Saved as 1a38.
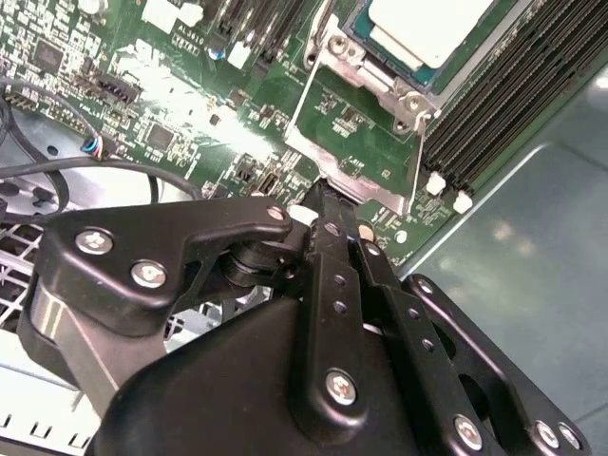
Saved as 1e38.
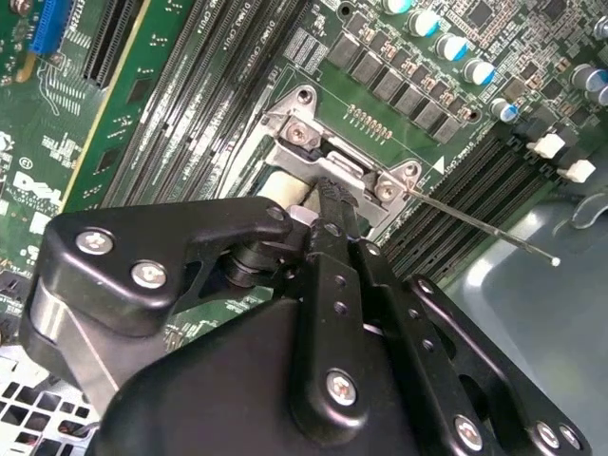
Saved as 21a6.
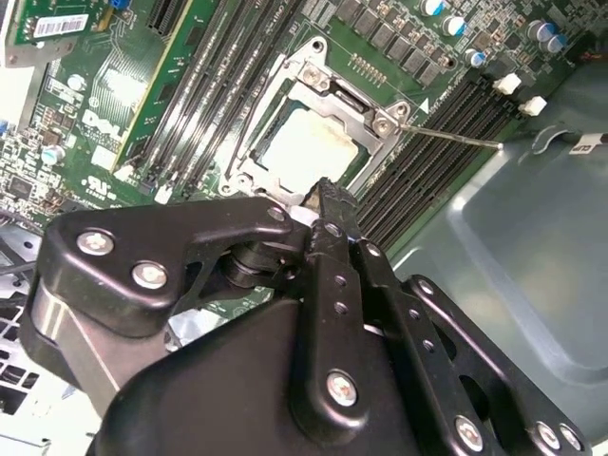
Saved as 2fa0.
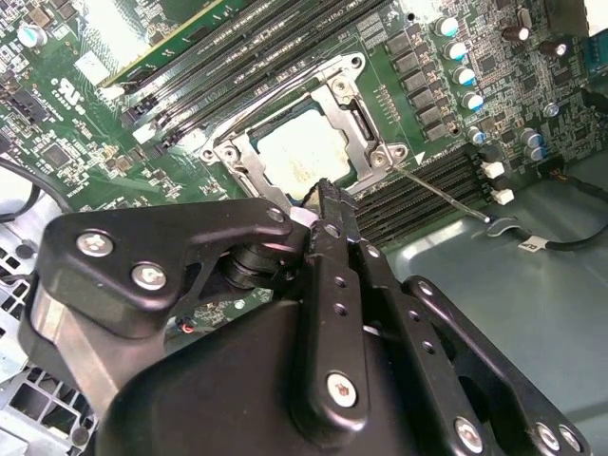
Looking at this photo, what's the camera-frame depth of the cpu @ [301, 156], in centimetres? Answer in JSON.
{"estimate_cm": 20.7}
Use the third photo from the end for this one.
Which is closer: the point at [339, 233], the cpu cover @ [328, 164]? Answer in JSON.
{"estimate": "point at [339, 233]"}
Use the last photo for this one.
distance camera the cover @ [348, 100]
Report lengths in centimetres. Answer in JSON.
{"estimate_cm": 19.7}
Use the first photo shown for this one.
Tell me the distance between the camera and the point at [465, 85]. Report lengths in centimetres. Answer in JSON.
{"estimate_cm": 18.2}
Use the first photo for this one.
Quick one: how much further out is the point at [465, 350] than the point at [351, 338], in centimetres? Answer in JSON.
{"estimate_cm": 2.7}
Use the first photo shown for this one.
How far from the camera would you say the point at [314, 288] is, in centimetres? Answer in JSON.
{"estimate_cm": 8.5}
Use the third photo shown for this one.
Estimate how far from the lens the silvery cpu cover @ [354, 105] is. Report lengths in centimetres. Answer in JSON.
{"estimate_cm": 19.7}
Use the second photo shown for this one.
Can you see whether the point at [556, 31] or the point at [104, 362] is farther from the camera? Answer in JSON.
{"estimate": "point at [556, 31]"}
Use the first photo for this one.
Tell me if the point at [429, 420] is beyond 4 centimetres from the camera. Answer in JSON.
{"estimate": true}
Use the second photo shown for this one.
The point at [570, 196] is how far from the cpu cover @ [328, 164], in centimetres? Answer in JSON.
{"estimate_cm": 10.9}
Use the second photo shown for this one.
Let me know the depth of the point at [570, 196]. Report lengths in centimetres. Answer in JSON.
{"estimate_cm": 16.5}
